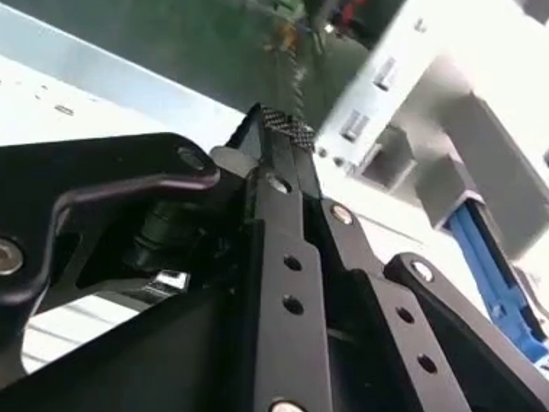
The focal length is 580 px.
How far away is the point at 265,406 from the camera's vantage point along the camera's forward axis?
0.065 metres

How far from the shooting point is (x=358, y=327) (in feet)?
0.317

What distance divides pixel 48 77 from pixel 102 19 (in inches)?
1.30

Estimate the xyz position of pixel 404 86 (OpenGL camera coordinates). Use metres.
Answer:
(0.043, 0.040, -0.193)

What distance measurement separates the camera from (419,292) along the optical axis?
0.112m

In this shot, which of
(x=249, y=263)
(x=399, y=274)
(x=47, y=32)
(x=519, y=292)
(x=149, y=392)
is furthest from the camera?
(x=519, y=292)

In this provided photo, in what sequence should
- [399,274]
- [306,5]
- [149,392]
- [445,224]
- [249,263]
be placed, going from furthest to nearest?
[445,224]
[306,5]
[399,274]
[249,263]
[149,392]

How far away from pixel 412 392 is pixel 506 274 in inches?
10.61

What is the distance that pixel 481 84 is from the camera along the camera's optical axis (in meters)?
0.370

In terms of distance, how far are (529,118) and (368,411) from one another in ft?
1.146

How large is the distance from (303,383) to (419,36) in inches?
5.55

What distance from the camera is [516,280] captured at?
1.046 ft

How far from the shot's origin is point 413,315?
9.6cm

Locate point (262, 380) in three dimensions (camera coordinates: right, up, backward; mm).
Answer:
(-1, -20, -68)

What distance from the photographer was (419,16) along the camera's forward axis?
0.179m

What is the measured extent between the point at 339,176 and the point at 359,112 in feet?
0.087

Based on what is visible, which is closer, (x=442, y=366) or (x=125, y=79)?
(x=442, y=366)

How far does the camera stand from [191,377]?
0.074 meters

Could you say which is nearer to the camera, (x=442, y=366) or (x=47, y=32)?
(x=442, y=366)

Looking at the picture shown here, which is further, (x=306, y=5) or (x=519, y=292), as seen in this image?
(x=519, y=292)

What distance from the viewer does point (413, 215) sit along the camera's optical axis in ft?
1.435

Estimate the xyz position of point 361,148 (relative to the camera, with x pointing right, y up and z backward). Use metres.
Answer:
(0.031, 0.021, -0.207)
